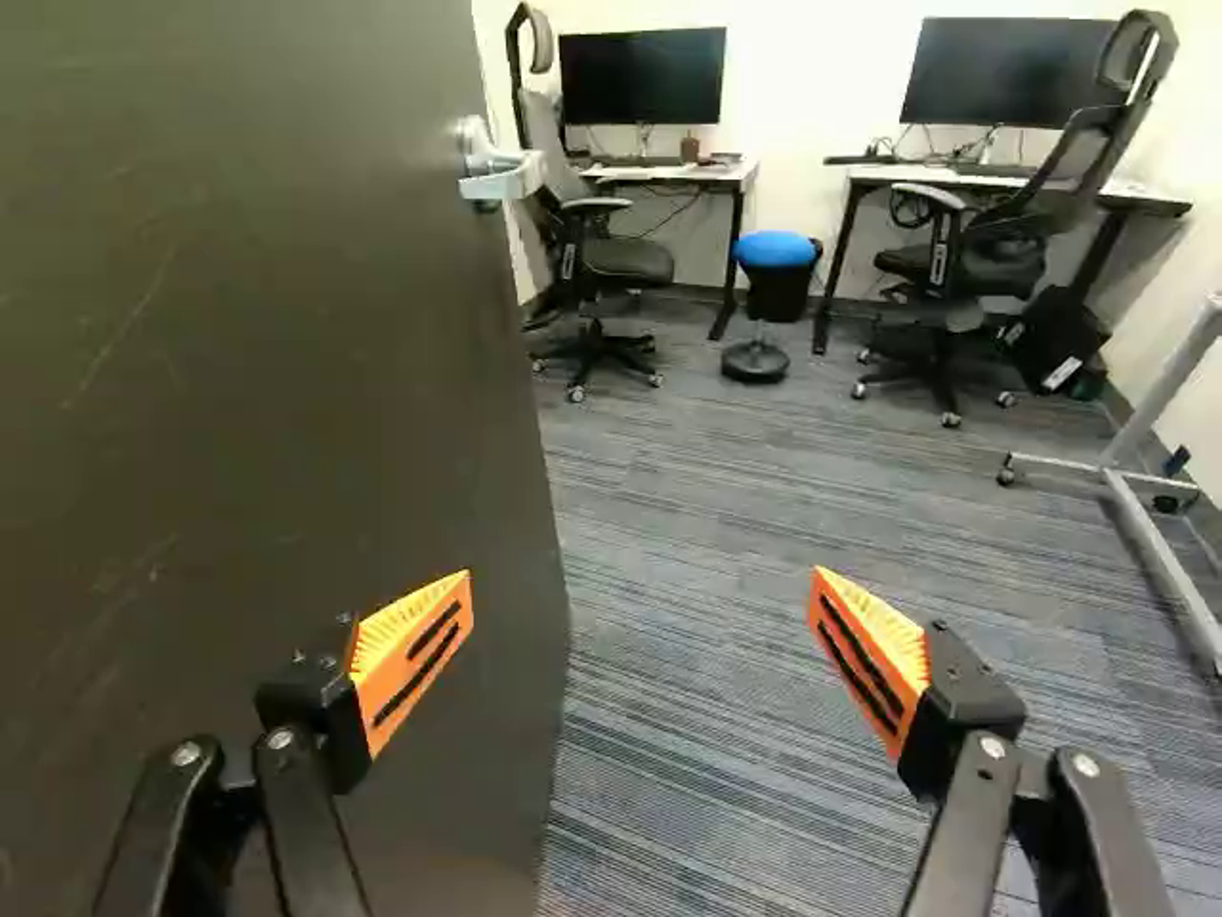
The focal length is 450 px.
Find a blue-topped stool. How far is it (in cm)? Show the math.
Position in the image: (774, 258)
Endpoints: (762, 383), (779, 231)
Apparent size = √((779 - 762)² + (383 - 231)²) = 153 px
Physical size ≈ 61.5 cm
Distance = focal length · physical size / apparent size = 450 · 61.5 / 153 = 180.9 cm
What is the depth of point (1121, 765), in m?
0.892
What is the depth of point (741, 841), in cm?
84.0
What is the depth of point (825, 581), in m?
0.170
